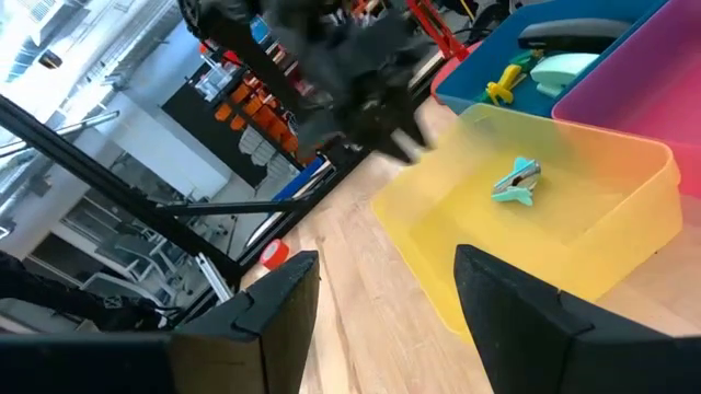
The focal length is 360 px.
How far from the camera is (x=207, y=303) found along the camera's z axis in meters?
0.821

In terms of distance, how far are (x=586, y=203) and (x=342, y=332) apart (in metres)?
0.298

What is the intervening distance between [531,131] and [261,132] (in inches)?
99.38

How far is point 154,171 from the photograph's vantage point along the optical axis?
4.713 m

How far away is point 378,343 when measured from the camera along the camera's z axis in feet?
1.242

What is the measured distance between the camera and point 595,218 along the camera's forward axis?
296 millimetres

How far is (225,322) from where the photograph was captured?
2.37 inches

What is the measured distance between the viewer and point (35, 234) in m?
4.174

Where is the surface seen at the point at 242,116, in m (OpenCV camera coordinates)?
(-0.811, -0.607, 2.607)

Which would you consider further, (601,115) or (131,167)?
(131,167)

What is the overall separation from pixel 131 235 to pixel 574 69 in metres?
4.350

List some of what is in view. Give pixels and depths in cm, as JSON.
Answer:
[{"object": "stapler", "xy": [570, 36], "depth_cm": 40.2}]

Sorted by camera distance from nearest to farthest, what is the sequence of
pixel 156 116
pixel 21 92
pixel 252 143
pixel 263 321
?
pixel 263 321
pixel 252 143
pixel 21 92
pixel 156 116

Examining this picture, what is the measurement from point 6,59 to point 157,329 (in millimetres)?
3882

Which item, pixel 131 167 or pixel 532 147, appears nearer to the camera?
pixel 532 147

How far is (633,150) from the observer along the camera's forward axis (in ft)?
0.803

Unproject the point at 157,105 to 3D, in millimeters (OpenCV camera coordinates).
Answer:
(-2460, -1174, 4423)

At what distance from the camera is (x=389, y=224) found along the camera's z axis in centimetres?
45.6
